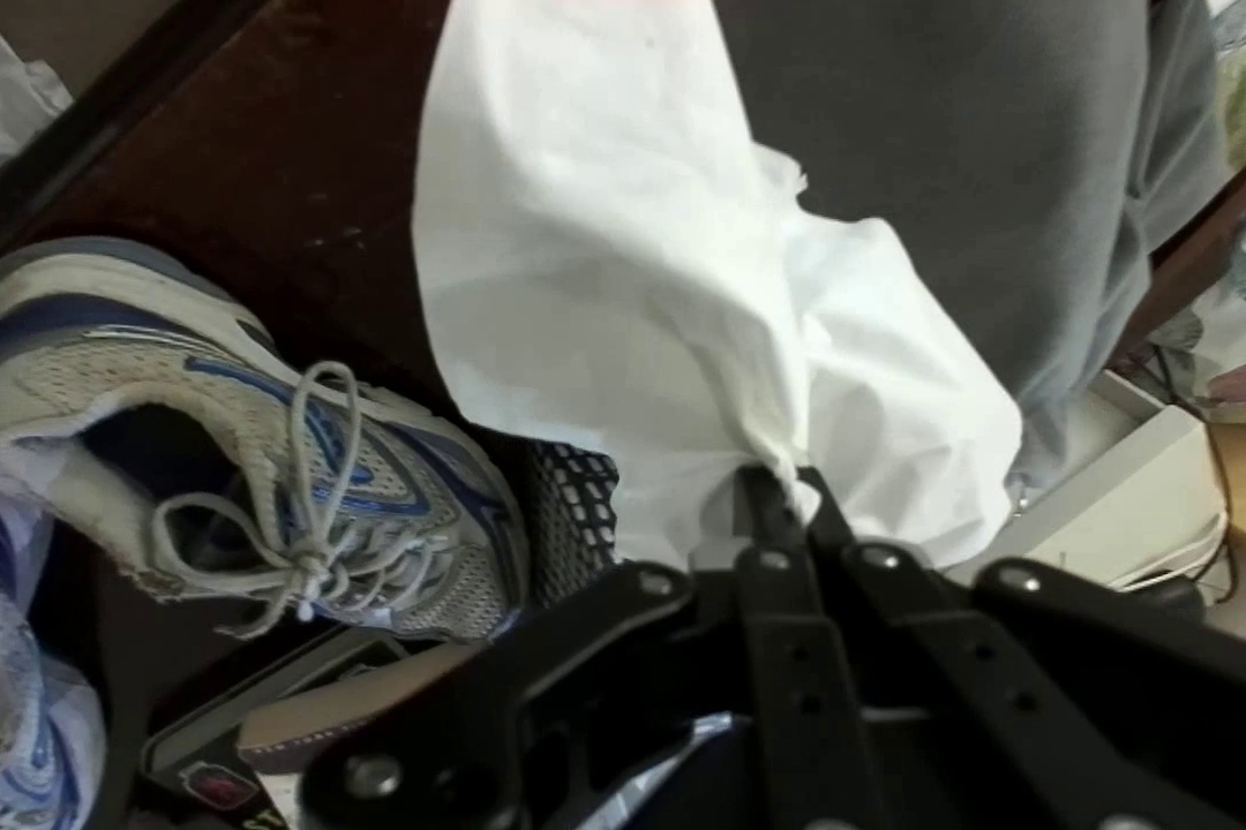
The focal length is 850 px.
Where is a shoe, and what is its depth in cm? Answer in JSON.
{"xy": [114, 361], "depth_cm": 28.4}
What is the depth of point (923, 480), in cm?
16.7
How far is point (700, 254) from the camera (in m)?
0.153
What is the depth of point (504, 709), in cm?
9.5
